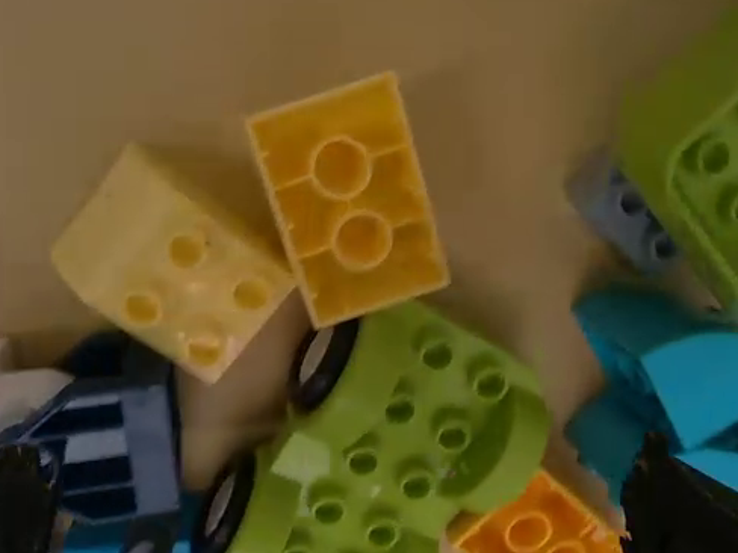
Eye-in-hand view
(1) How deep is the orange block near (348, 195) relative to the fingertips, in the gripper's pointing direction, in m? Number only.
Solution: 0.053
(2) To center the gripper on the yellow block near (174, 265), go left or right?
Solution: left
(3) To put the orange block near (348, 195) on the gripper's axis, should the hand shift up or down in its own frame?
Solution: up
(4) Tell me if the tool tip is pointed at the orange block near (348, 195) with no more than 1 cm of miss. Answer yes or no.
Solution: No
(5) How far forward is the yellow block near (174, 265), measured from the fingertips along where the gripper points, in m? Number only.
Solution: 0.046
